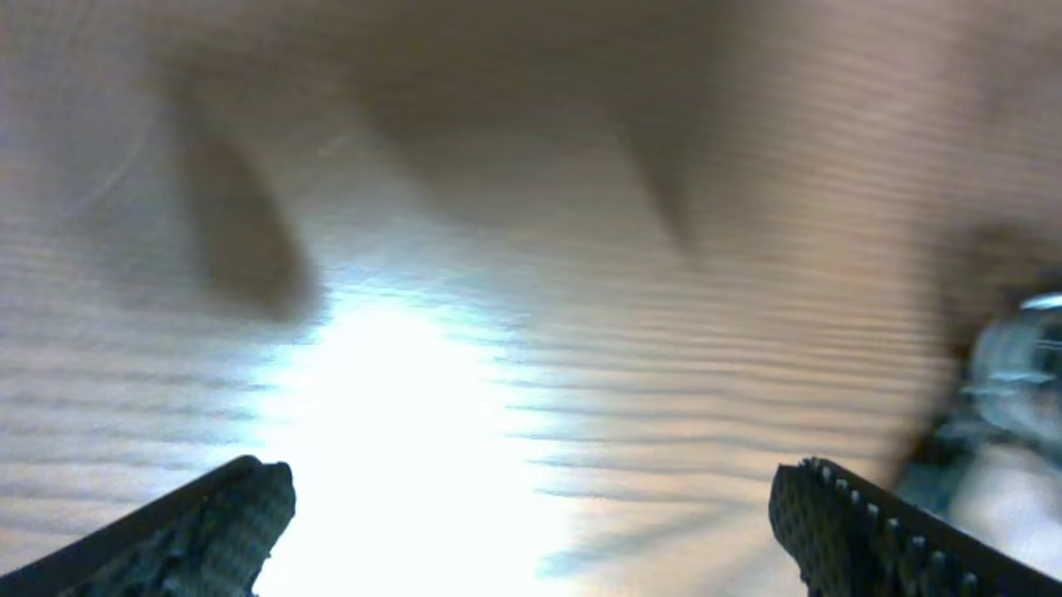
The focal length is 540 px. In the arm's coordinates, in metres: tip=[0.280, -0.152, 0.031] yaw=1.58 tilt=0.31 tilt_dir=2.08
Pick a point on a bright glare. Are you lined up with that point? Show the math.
Bright glare: pixel (422, 523)
Going straight down, the gripper lands at: (483, 381)
Offset right in the picture ≈ -0.017 m
Offset up in the picture ≈ -0.042 m
Picture right, in the arm's axes = (cos(yaw), sin(yaw)) = (cos(1.58), sin(1.58)) = (-0.009, 1.000)
Picture up, in the arm's axes = (-sin(yaw), cos(yaw)) = (-1.000, -0.009)
Move = offset right · picture right + offset up · picture up = -0.017 · (-0.009, 1.000) + (-0.042) · (-1.000, -0.009) = (0.042, -0.017) m
Target = tip + move = (0.280, -0.152) + (0.042, -0.017) = (0.322, -0.169) m
Length of the move = √(0.042² + (-0.017)²) = 0.045 m
Lined up (within 0.02 m)? 0.045 ≥ 0.02, so no
